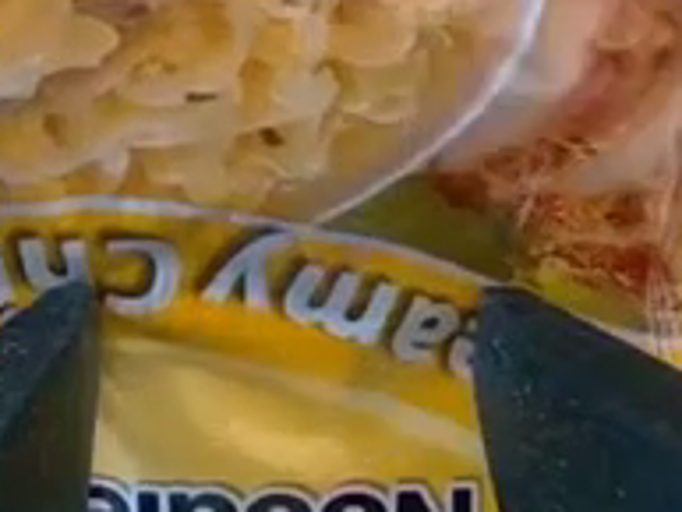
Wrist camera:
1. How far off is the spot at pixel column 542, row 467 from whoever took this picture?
Looks like 9.4 centimetres.
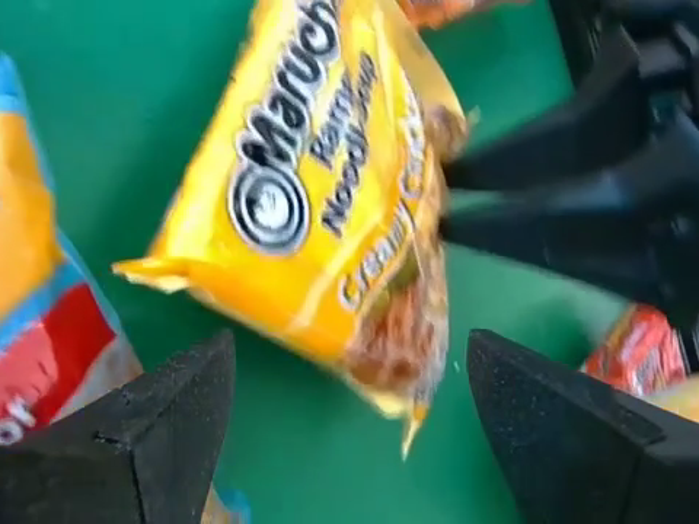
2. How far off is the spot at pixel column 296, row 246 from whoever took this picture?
Looks like 10.5 centimetres.
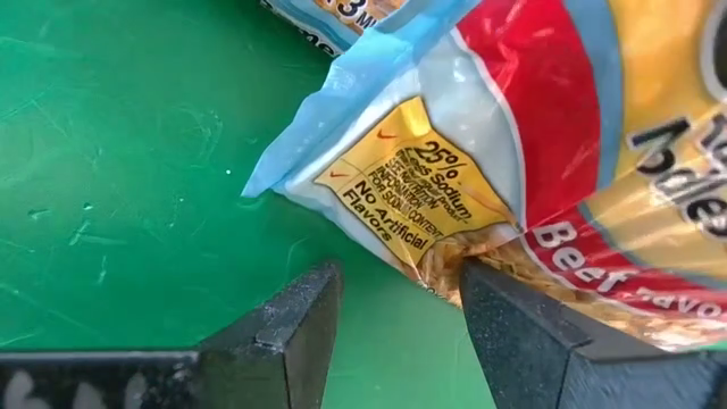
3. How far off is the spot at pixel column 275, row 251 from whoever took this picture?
Looks like 9.5 centimetres.
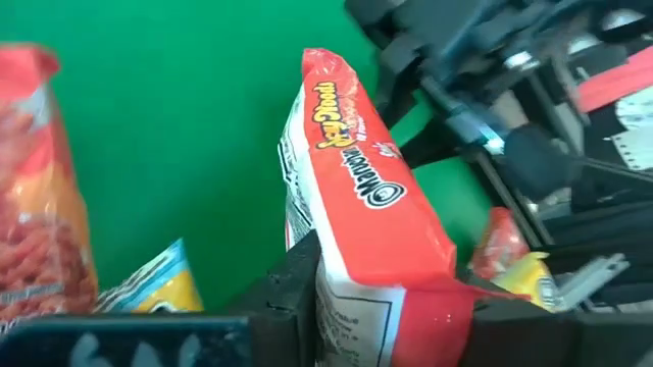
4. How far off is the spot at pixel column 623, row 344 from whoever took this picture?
Looks like 3.5 centimetres.
